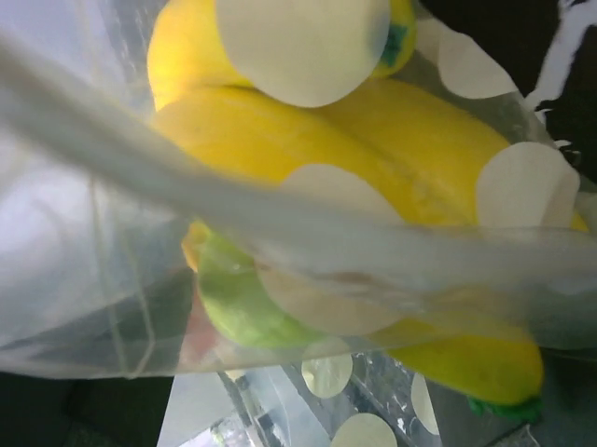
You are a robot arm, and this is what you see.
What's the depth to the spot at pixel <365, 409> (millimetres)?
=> Roughly 260 millimetres from the viewpoint.
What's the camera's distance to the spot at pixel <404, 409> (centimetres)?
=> 21.4 centimetres or so.
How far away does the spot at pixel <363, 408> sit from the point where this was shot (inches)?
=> Roughly 10.3 inches.
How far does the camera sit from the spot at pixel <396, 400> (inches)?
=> Looks like 8.6 inches.
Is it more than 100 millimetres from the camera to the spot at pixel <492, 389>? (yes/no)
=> no
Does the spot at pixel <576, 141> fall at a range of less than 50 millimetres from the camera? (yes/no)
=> no
